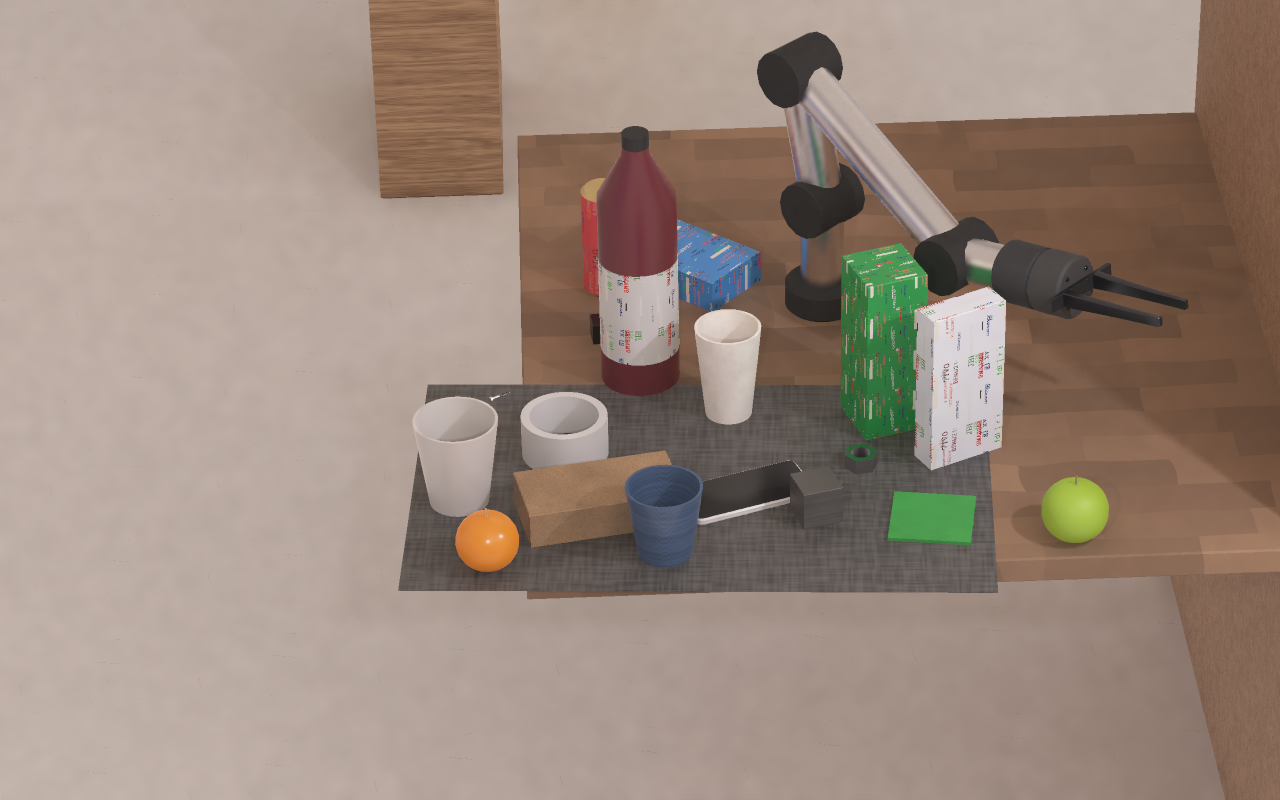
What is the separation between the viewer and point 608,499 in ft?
14.482

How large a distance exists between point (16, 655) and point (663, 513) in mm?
1418

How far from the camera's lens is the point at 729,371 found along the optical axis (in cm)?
456.0

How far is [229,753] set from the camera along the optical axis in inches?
207.27

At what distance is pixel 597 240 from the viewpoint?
4793mm

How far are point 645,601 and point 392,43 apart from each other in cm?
117.1

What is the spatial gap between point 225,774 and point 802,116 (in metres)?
1.190

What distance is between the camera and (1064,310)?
4468 mm

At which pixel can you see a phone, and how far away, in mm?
[746,492], 4478 mm

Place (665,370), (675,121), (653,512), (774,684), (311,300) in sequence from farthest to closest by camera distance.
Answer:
(675,121), (311,300), (774,684), (665,370), (653,512)

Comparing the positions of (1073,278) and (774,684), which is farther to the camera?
(774,684)

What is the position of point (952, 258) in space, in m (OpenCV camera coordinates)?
(0.339, -0.154, 4.530)

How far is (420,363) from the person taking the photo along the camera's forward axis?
6.032m

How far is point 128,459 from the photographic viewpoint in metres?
5.835

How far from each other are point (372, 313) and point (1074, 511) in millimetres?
1996

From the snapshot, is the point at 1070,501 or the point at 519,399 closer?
the point at 1070,501

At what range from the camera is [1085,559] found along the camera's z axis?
14.374 feet

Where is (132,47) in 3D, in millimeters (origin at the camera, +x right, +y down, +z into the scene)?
(-835, -580, 6870)
